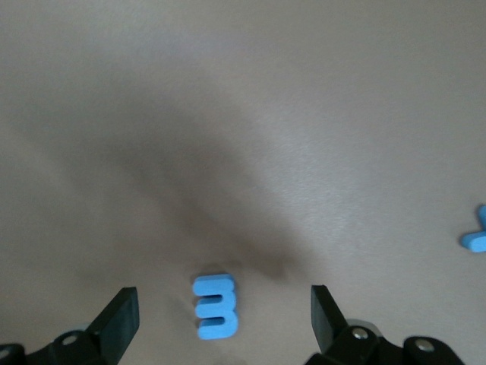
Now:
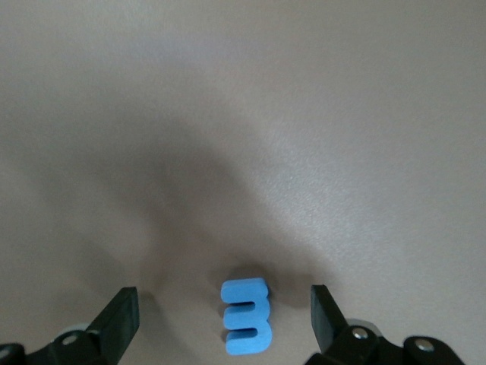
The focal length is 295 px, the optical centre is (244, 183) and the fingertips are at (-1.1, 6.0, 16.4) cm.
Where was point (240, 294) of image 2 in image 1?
[209, 288]
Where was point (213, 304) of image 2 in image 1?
[187, 295]
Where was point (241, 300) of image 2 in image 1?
[210, 293]
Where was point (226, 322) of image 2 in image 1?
[198, 312]
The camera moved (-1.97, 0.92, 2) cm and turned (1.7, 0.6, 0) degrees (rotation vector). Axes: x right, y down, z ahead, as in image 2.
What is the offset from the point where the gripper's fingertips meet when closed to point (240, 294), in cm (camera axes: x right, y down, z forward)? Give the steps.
Same point in image 1: (209, 288)
Lens distortion: small
Without the rotation = (209, 288) rotated by (-1.7, -0.6, 0) degrees = (205, 298)
Shift in x = 205 − 240 = -35 px
Pixels from centre = 205 − 244 = -39 px
Depth = (focal length × move right − pixels from centre × move ahead) ÷ shift = (295 × (-1.97) − (-39) × 2) ÷ (-35) = (-581.15 − (-78)) ÷ (-35) = -503.15 ÷ (-35) = 14.4 cm
Right of the camera = (x − centre x) × depth ÷ focal length = (240 − 244) × 14.4 ÷ 295 = -0.2 cm
Down from the camera = (y − centre y) × depth ÷ focal length = (294 − 183) × 14.4 ÷ 295 = 5.4 cm
From the fingertips = (right, down, depth) − fingertips = (-0.2, 5.4, 14.4) − (-1.1, 6.0, 16.4) = (0.9, -0.6, -2.0) cm
Would the fingertips close on that exact spot? yes
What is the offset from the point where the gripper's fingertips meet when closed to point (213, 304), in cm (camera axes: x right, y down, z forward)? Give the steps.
Same point in image 1: (187, 295)
Lens distortion: small
Without the rotation = (187, 295) rotated by (-1.7, -0.6, 0) degrees = (183, 305)
Shift in x = 183 − 213 = -30 px
Pixels from centre = 183 − 244 = -61 px
Depth = (focal length × move right − pixels from centre × move ahead) ÷ shift = (295 × (-1.97) − (-61) × 2) ÷ (-30) = (-581.15 − (-122)) ÷ (-30) = -459.15 ÷ (-30) = 15.3 cm
Right of the camera = (x − centre x) × depth ÷ focal length = (213 − 244) × 15.3 ÷ 295 = -1.6 cm
Down from the camera = (y − centre y) × depth ÷ focal length = (304 − 183) × 15.3 ÷ 295 = 6.3 cm
From the fingertips = (right, down, depth) − fingertips = (-1.6, 6.3, 15.3) − (-1.1, 6.0, 16.4) = (-0.5, 0.3, -1.1) cm
Would the fingertips close on that exact spot? yes
